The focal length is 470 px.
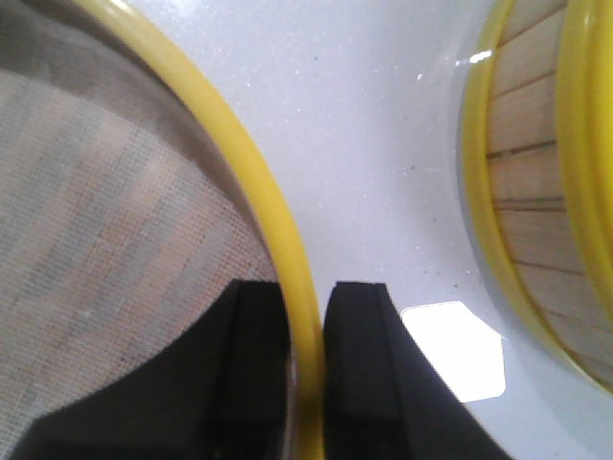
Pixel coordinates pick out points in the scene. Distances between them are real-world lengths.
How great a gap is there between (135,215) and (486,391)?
139 mm

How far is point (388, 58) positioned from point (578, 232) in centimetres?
8.8

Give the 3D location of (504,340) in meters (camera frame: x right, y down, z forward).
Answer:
(0.074, 0.049, 0.177)

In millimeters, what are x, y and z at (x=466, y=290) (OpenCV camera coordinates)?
(59, 30, 175)

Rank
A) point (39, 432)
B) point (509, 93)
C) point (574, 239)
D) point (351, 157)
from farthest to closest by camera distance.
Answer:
1. point (351, 157)
2. point (509, 93)
3. point (574, 239)
4. point (39, 432)

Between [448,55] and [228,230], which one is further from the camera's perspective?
[448,55]

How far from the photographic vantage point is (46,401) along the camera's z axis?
0.433 ft

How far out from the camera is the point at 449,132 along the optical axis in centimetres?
17.4

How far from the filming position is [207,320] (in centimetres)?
9.3

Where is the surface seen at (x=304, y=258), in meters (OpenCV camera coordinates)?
(-0.001, 0.010, 0.099)

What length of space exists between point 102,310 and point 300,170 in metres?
0.08

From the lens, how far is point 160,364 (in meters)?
0.08

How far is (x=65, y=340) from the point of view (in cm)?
13.3

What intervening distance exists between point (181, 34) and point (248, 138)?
0.09 metres

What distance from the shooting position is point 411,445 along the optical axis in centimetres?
6.6

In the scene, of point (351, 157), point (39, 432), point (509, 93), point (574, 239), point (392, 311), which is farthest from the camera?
point (351, 157)

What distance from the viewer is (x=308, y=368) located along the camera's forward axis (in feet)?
0.31

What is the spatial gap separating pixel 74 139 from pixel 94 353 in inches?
2.37

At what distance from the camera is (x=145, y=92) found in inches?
5.03

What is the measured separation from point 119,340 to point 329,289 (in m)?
0.07

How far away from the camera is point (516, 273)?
16.0 cm

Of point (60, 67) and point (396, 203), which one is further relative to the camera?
point (396, 203)
